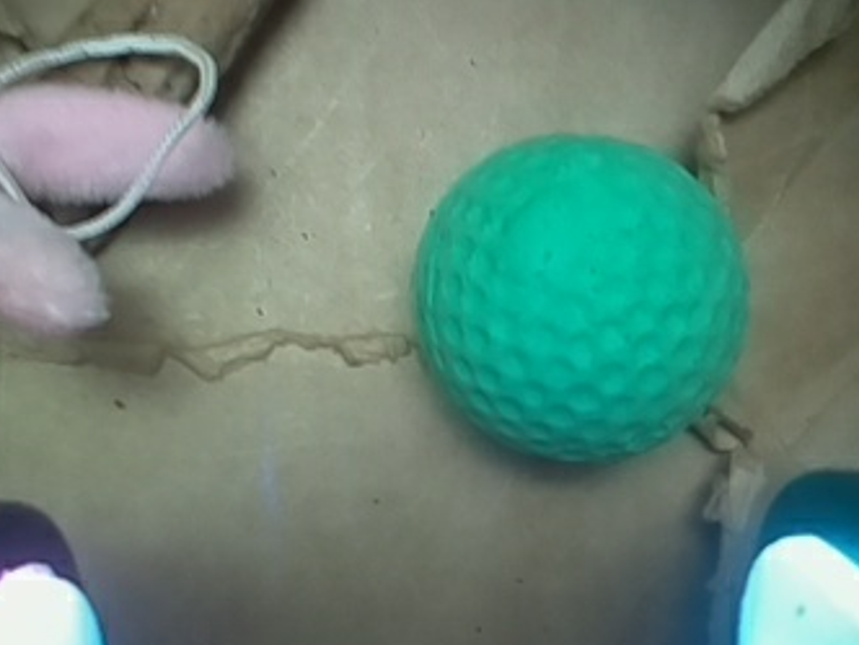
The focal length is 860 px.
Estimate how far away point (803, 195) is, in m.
0.121
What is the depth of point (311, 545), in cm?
11.9
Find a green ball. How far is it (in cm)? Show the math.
Pixel: (578, 273)
Edge pixels: (415, 297), (746, 297)
Size in the image = 746 − 415 = 331 px
Real size ≈ 3.7 cm
Distance = focal length × real size ÷ size in the image = 860 × 3.7 ÷ 331 = 9.6 cm
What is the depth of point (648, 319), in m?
0.087
